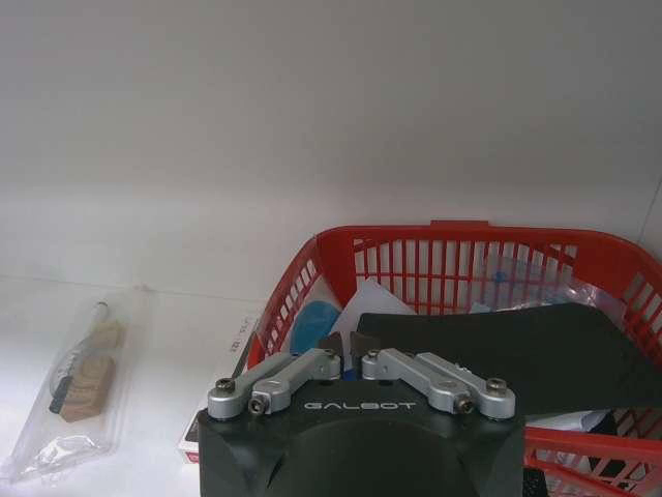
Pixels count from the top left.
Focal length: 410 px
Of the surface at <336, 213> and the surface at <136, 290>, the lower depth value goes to the surface at <336, 213>.
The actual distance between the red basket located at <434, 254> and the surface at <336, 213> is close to 9.3 centimetres.
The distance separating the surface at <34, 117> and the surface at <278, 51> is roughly 27.0 centimetres.
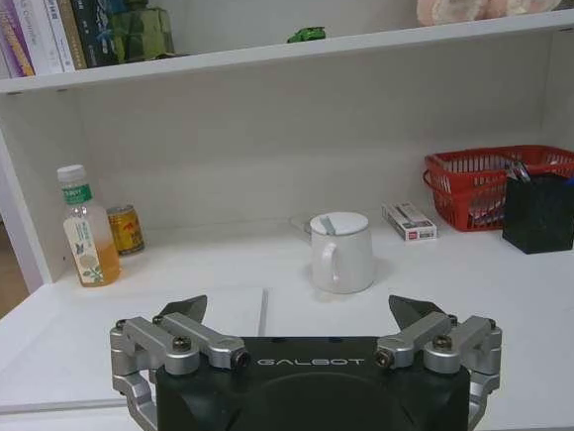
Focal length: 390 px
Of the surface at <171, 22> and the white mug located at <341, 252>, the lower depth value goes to the white mug located at <341, 252>.
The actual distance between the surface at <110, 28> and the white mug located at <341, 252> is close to 52.8 centimetres.
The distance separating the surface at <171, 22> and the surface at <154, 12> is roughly 13.1 centimetres.
